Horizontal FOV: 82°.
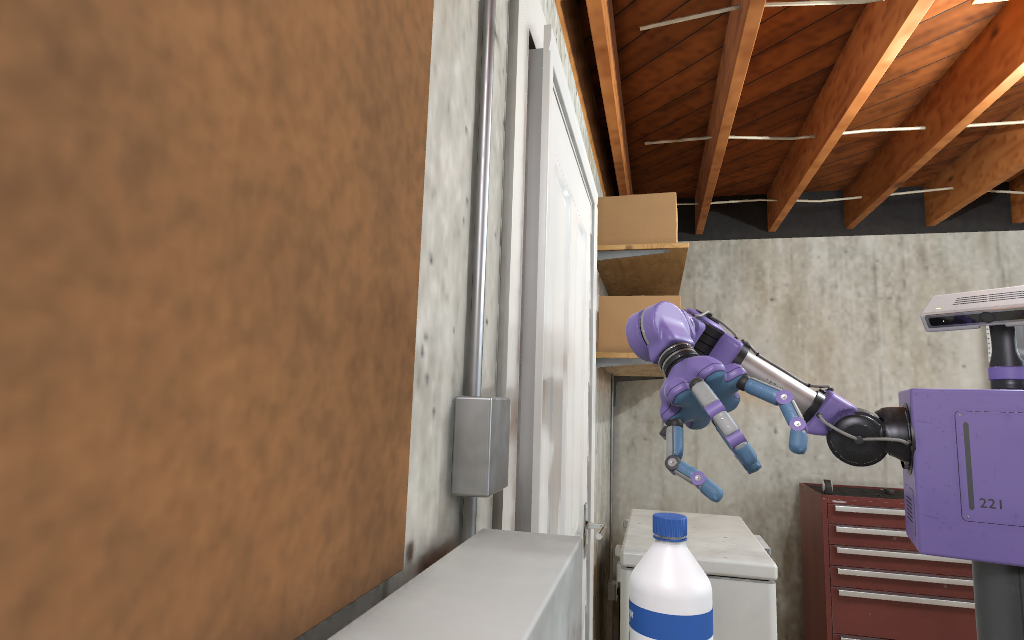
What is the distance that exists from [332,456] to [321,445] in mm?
18

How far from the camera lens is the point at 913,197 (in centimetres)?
331.8

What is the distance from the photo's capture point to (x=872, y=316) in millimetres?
3282

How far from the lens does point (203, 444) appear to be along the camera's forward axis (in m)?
0.300

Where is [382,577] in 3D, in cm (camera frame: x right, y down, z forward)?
(-10.9, 21.7, 49.5)

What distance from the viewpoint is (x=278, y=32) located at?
36.0cm

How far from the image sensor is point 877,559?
271.0 cm

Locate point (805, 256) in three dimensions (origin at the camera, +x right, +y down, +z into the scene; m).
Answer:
(1.699, -0.368, 3.408)

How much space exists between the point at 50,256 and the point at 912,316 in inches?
151.03

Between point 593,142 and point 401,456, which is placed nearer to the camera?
point 401,456

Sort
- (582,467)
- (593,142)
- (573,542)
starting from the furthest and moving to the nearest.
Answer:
(593,142)
(582,467)
(573,542)

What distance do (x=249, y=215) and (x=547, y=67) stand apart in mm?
860

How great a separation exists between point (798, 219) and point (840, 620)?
211.1 centimetres

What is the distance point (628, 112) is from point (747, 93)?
0.485 m

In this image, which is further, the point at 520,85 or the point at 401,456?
the point at 520,85

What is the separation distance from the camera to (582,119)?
2033mm

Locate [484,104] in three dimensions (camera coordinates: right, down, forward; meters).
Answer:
(-0.038, -0.300, 0.820)

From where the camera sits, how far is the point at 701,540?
229.5 cm

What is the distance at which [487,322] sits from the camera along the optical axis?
87.8 centimetres

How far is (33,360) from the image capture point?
21.8 cm

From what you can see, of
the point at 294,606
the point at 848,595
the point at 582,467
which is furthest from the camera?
the point at 848,595

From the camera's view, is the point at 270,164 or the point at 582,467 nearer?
the point at 270,164

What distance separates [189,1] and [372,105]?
195 millimetres
